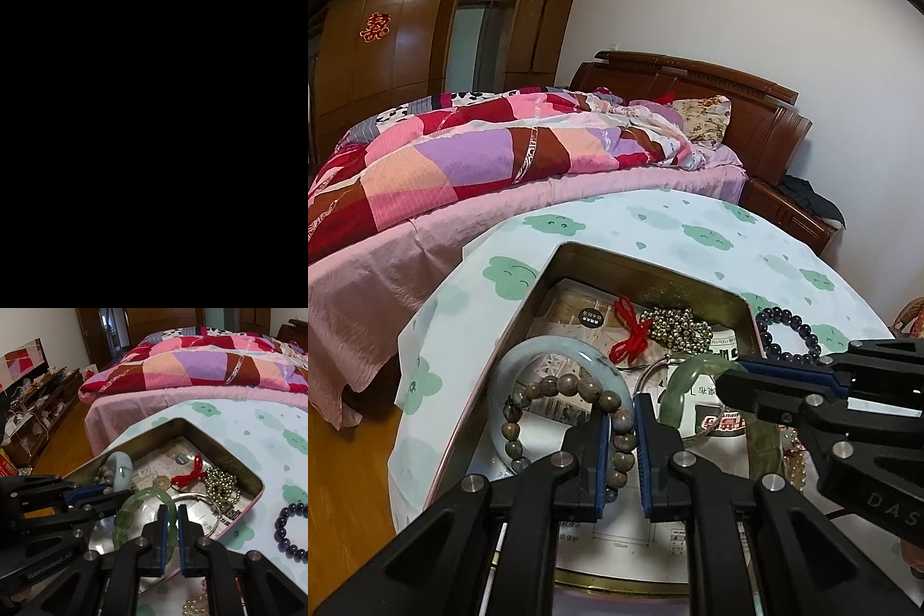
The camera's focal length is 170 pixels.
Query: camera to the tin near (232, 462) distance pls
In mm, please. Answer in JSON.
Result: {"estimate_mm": 171}
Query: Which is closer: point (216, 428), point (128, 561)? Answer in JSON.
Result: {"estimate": "point (128, 561)"}
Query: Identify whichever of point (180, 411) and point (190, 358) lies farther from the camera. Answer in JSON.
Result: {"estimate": "point (190, 358)"}
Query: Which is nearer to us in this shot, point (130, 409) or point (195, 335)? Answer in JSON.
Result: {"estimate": "point (130, 409)"}
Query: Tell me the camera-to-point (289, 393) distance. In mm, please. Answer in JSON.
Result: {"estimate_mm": 576}
